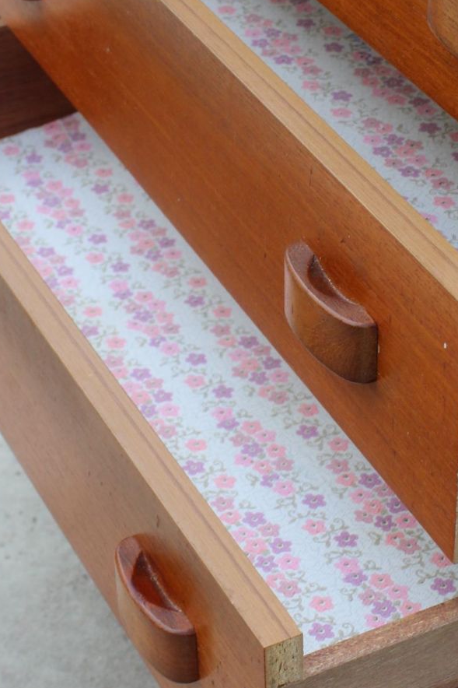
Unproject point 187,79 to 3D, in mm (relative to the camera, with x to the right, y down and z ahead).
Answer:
(-24, -149, 934)

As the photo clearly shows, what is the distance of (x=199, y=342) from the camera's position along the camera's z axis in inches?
43.2

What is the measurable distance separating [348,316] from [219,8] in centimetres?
42

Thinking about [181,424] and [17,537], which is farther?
[17,537]

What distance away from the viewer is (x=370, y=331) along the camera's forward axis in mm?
793

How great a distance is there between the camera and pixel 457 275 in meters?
0.73

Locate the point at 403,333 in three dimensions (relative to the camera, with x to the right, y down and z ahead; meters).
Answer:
(0.08, 0.00, 0.77)

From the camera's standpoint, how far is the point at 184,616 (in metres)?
0.87

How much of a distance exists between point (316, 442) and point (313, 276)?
22 cm

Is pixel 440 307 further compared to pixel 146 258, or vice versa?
pixel 146 258

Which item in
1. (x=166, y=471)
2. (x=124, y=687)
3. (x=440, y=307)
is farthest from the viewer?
(x=124, y=687)

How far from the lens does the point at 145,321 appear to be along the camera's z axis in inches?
44.1

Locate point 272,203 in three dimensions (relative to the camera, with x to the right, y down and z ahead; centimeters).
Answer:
(2, -7, 87)

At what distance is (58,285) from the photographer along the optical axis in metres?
1.16

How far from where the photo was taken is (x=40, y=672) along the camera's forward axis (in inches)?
54.2

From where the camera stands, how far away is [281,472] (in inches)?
39.5

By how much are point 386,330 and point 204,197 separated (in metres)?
0.21

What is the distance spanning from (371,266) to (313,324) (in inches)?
1.9

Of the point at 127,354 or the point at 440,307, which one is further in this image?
the point at 127,354

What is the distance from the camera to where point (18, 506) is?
5.00 ft

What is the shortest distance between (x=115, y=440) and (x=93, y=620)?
573 mm

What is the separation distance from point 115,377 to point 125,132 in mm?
177

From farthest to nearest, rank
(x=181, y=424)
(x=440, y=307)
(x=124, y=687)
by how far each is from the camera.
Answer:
1. (x=124, y=687)
2. (x=181, y=424)
3. (x=440, y=307)
